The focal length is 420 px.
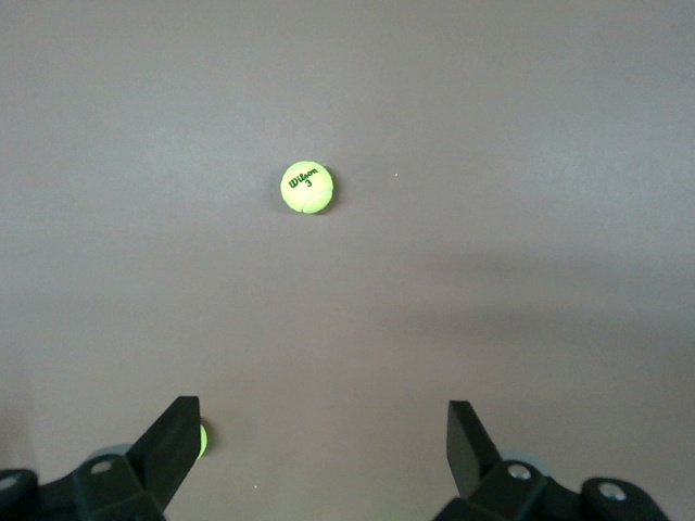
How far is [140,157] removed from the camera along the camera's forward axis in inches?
23.55

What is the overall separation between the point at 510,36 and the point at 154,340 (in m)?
0.667

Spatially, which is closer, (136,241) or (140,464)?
(140,464)

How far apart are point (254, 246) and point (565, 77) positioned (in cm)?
48.7

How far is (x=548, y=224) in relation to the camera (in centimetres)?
59.1

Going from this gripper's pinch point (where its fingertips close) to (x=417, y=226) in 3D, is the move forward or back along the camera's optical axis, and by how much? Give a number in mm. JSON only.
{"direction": "forward", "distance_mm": 434}

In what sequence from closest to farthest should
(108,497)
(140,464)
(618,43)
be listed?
(108,497) < (140,464) < (618,43)

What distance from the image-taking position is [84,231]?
2.022 feet

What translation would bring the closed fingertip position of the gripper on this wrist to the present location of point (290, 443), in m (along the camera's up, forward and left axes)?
(-0.215, 0.488, 0.083)

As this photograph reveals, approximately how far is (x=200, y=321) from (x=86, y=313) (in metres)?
0.177

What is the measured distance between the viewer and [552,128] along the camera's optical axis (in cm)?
57.3

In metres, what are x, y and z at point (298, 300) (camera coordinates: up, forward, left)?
(-0.051, 0.619, 0.077)

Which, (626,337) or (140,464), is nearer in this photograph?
(140,464)

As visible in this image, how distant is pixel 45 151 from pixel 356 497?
69.9cm

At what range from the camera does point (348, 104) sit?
0.578 m

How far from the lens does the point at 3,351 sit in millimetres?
648

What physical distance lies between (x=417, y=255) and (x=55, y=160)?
0.540 m

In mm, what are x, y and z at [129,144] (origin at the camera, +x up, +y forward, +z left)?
(172, 596, 315)

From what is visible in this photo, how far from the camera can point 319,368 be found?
63.3 cm

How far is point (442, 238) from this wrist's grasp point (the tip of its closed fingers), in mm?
468

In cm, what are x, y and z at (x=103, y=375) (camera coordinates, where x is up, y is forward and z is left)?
(-17.0, 64.7, 38.3)

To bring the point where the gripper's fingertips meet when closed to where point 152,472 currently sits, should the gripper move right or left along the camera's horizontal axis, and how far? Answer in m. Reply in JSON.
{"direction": "left", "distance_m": 0.046}

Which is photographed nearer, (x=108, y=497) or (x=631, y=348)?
(x=108, y=497)

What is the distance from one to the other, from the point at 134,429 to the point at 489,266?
1.972 ft

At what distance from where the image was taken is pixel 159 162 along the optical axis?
598mm

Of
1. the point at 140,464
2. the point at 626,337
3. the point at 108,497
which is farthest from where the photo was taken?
the point at 626,337

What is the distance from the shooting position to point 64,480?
104 millimetres
